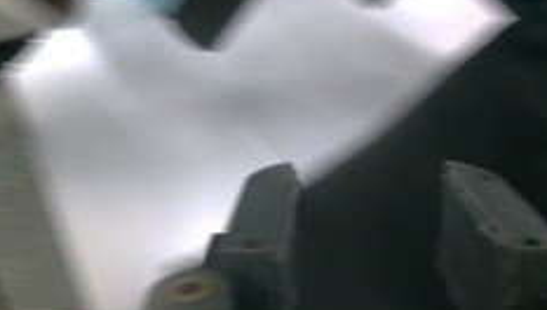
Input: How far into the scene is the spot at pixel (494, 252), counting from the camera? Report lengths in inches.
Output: I'd estimate 2.9 inches.
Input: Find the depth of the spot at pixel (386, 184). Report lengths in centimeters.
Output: Depth: 19.2 centimeters.
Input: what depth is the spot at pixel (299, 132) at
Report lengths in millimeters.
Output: Maybe 220 millimeters.
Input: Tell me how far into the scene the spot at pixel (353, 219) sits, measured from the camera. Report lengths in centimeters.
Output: About 18.6 centimeters.
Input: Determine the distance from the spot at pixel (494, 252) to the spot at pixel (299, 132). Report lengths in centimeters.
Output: Around 15.1 centimeters.
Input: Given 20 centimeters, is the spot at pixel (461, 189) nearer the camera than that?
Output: yes
